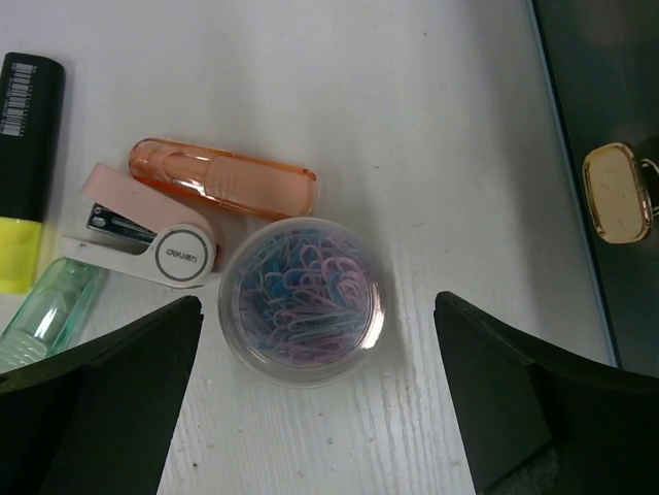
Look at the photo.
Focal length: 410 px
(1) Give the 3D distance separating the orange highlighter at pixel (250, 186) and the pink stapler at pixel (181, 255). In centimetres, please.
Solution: About 4.2 centimetres, straight-line.
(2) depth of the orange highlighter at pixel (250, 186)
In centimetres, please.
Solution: It's 17.9 centimetres away.
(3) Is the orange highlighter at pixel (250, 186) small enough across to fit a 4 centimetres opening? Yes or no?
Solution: yes
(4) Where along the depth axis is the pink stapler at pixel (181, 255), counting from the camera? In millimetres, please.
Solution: 163 millimetres, roughly.
